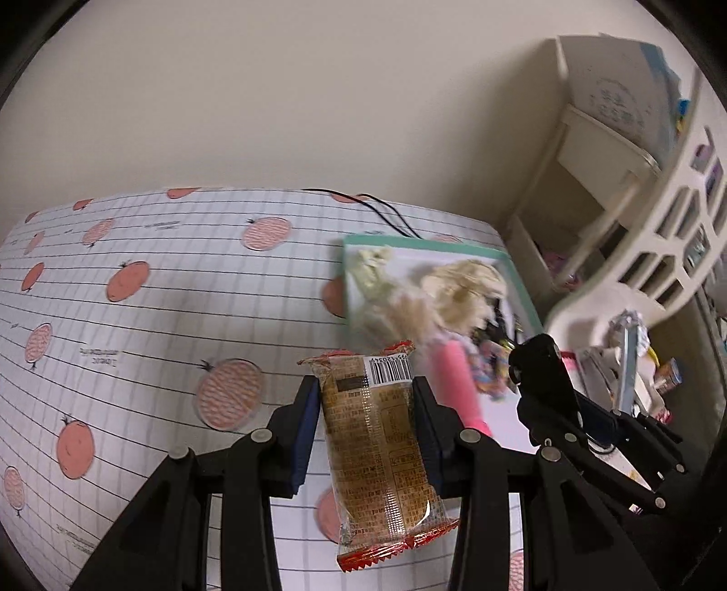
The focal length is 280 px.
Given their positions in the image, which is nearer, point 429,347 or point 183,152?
point 429,347

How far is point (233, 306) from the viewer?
0.271 m

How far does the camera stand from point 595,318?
331 mm

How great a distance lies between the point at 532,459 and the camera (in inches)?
2.62

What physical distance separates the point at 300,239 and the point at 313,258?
0.129 feet

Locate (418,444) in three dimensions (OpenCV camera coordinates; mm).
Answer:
(22, 52, 100)

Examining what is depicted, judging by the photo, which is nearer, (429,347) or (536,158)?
(429,347)

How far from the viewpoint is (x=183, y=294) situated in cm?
26.5

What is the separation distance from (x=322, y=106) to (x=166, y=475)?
48.5 centimetres

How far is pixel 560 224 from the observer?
500mm

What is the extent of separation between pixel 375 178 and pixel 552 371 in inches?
17.74

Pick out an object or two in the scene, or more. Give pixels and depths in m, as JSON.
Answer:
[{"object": "pomegranate-print tablecloth", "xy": [136, 328], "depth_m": 0.230}, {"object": "wrapped biscuit pack", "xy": [382, 450], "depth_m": 0.099}]

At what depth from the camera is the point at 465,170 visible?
0.449 m

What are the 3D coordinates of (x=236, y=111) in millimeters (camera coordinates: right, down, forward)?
(-212, -338, 342)

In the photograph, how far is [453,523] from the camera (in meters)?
0.091

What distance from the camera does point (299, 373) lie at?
24.5 cm

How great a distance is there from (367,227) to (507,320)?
22.6 centimetres

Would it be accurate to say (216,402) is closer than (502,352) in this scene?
Yes
